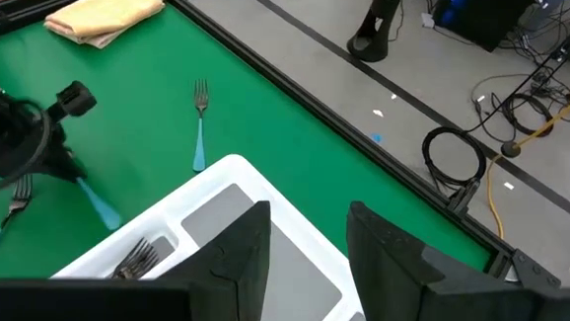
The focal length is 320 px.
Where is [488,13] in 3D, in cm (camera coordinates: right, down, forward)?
(124.4, -89.9, 195.4)

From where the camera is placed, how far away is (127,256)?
1.228ft

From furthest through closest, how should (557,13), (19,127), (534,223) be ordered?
(557,13)
(534,223)
(19,127)

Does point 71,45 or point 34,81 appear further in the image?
point 71,45

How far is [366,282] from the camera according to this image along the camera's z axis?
0.284 feet

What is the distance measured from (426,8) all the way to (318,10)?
2.659ft

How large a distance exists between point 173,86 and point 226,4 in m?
1.755

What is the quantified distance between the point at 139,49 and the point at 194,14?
0.134 meters

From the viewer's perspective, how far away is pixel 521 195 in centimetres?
151.8

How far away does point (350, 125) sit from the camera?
525mm

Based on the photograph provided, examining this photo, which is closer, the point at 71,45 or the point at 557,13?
the point at 71,45

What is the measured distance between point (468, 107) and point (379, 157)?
1.585 meters

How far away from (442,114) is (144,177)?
1.681 meters

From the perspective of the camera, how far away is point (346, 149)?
1.695 ft

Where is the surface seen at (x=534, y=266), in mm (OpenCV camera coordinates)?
(327, 139, 425)

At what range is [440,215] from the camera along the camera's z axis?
0.472 meters

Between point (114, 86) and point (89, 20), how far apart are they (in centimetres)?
14.2

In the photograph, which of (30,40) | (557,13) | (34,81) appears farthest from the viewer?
(557,13)

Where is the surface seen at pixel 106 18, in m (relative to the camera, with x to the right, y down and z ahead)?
(-0.327, -0.261, 0.572)

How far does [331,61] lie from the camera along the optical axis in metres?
1.861

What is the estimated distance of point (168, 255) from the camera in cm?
39.2

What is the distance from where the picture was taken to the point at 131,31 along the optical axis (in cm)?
60.7

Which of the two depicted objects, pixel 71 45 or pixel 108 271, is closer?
pixel 108 271
